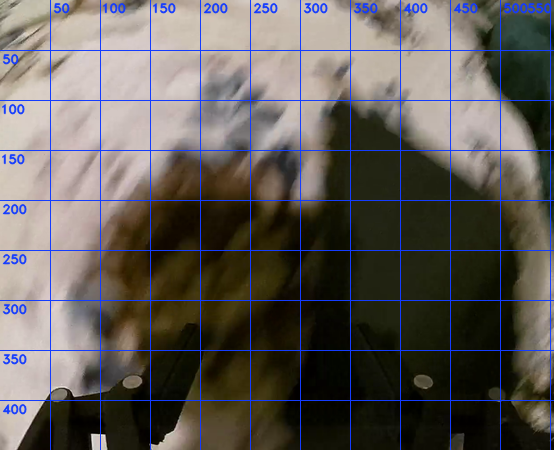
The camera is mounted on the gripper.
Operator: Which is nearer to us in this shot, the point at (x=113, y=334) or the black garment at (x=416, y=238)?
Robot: The point at (x=113, y=334)
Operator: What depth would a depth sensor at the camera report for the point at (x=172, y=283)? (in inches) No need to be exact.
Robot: 7 in
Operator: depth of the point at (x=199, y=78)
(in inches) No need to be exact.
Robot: 8 in
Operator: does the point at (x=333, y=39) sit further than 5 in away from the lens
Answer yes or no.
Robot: Yes
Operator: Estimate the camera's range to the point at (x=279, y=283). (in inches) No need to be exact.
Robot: 7 in
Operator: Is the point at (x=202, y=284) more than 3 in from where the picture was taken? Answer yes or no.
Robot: Yes
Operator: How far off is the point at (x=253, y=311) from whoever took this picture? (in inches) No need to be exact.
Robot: 7 in
